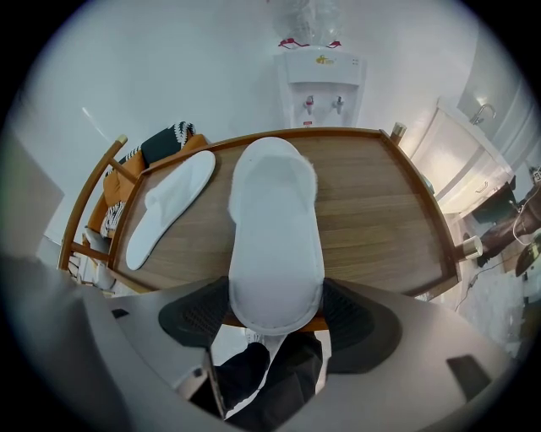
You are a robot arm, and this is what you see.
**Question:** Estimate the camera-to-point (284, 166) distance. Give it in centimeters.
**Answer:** 11.6

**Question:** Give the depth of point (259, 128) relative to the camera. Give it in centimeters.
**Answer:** 68.4

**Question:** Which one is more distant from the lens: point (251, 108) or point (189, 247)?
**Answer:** point (251, 108)

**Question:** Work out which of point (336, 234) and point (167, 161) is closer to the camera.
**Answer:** point (336, 234)

